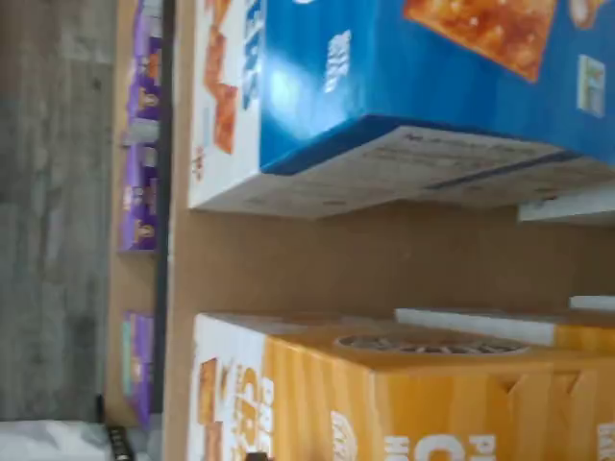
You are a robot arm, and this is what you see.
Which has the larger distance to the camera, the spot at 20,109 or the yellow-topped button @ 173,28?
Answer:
I don't see a yellow-topped button.
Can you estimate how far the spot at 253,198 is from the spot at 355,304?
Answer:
4.8 in
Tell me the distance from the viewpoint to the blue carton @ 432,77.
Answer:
4.8 in
